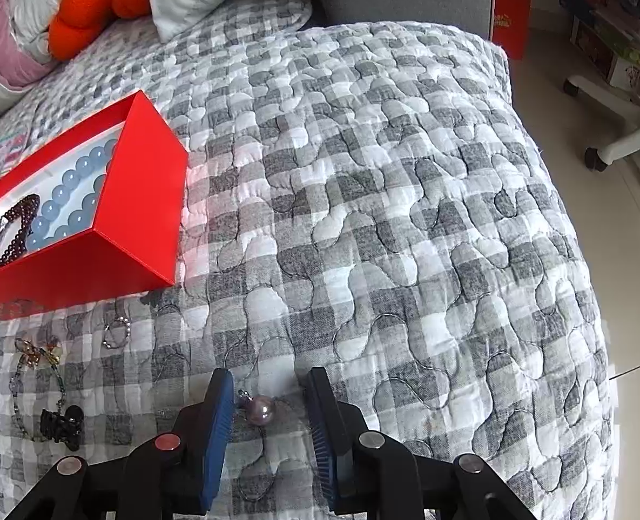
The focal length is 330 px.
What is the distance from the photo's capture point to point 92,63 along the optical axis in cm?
38.2

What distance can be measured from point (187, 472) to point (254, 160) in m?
0.160

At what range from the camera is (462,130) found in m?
0.167

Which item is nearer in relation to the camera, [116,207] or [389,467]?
[389,467]

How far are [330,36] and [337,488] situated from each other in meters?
0.287

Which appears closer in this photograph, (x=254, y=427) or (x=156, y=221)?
(x=254, y=427)

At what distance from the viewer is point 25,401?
13.4 centimetres

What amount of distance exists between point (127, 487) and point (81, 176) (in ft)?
0.554

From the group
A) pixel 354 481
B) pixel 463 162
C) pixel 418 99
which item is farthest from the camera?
pixel 418 99

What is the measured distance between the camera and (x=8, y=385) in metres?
0.140

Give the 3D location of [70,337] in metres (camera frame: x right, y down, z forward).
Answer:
(-0.144, 0.043, 0.149)

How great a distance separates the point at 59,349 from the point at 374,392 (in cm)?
17.8

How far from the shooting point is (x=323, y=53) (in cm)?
21.6

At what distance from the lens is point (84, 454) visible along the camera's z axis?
0.116 meters

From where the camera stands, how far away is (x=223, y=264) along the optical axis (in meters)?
0.152

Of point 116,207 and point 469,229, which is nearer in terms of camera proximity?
point 116,207

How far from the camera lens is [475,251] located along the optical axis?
0.137 metres

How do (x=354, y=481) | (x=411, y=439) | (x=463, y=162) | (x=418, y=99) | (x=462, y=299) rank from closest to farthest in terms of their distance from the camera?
(x=354, y=481) → (x=411, y=439) → (x=462, y=299) → (x=463, y=162) → (x=418, y=99)

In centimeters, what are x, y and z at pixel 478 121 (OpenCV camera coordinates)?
(9.7, -8.3, 17.0)

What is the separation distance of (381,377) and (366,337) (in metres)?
0.017

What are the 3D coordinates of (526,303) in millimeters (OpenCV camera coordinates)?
(91, 16, 124)

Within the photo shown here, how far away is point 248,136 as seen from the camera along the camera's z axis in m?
0.190

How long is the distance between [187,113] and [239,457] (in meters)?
0.224
